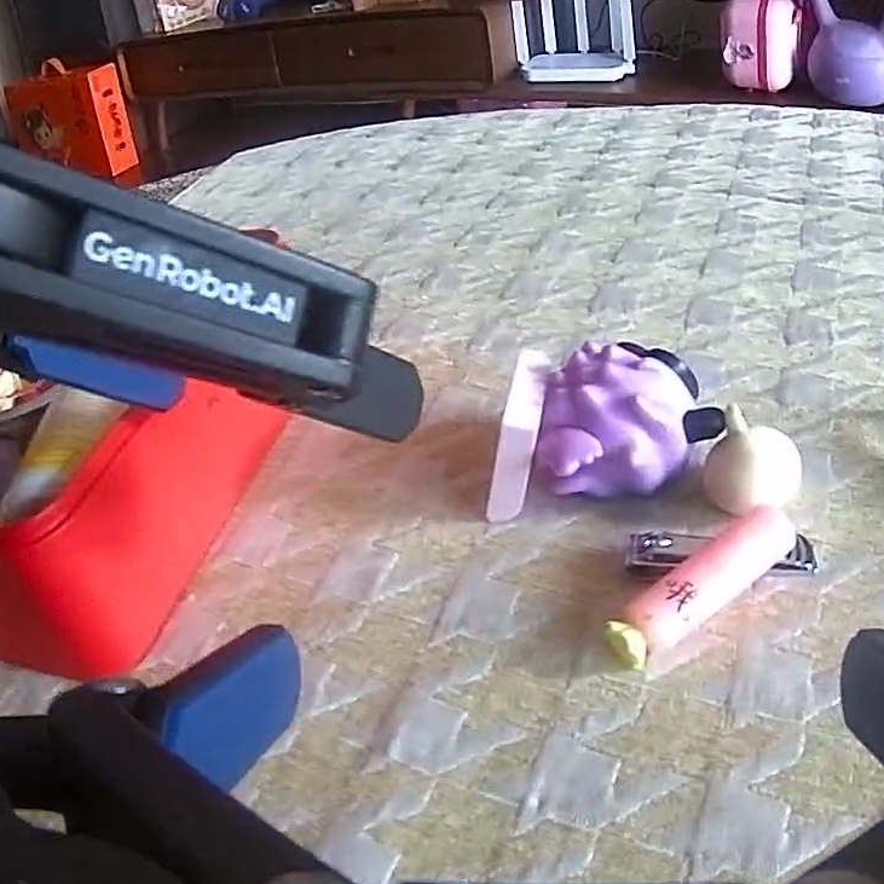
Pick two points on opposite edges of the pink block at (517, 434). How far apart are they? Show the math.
True size: about 5.7 cm
Edge pixels: (501, 522), (534, 350)
Size in the image = sqrt((534 - 501)^2 + (522 - 350)^2) = 175 px
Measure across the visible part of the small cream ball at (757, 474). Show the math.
True size: about 3.1 cm
Edge pixels: (708, 450), (797, 494)
Size in the image = sqrt((797 - 708)^2 + (494 - 450)^2) = 99 px
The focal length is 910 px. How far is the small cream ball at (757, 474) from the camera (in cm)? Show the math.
Depth = focal length * true size / size in the image = 910 * 3.1 / 99 = 28.5 cm
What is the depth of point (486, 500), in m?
0.300
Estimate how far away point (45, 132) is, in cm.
219.5
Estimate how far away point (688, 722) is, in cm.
22.3
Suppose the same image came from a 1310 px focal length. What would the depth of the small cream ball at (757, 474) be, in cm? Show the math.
Depth = focal length * true size / size in the image = 1310 * 3.1 / 99 = 41.0 cm
